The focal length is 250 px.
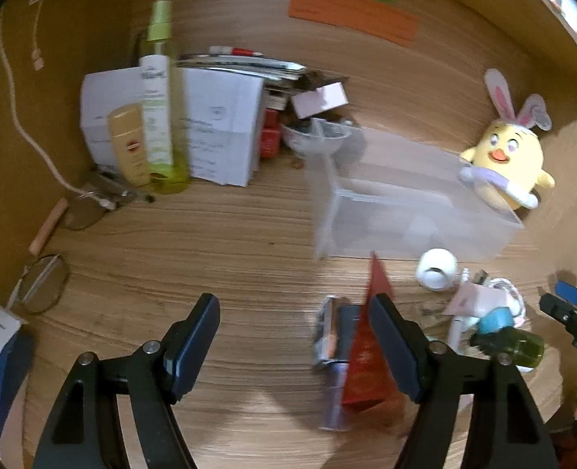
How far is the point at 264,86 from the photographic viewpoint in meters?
0.217

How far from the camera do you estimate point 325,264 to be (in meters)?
0.223

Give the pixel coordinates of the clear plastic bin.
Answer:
[412,210]

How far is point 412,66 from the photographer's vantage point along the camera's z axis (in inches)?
12.15

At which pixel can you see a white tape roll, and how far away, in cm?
(436, 268), 19.8 cm

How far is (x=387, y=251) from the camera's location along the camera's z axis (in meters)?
0.226

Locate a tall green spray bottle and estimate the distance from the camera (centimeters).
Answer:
(160, 104), 19.4 centimeters

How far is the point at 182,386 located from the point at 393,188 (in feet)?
1.153

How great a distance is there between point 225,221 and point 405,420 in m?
0.238

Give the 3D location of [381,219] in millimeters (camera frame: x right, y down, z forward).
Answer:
(74, -12, 191)

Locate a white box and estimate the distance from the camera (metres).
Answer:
[222, 128], 0.237 metres

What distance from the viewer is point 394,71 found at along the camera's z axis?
1.048ft

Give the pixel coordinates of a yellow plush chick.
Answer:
(505, 165)

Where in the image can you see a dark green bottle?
(514, 345)

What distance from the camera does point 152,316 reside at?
16.2cm

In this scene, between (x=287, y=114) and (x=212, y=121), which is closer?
(x=212, y=121)

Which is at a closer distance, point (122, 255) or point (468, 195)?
point (122, 255)

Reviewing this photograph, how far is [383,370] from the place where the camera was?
4.12 inches

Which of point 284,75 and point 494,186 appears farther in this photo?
point 494,186

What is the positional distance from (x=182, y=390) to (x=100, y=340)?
13.5 cm

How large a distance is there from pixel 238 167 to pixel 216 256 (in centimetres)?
10.9

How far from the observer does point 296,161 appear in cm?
34.5

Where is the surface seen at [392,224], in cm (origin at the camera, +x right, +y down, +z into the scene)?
(8.7, -0.8, 19.6)
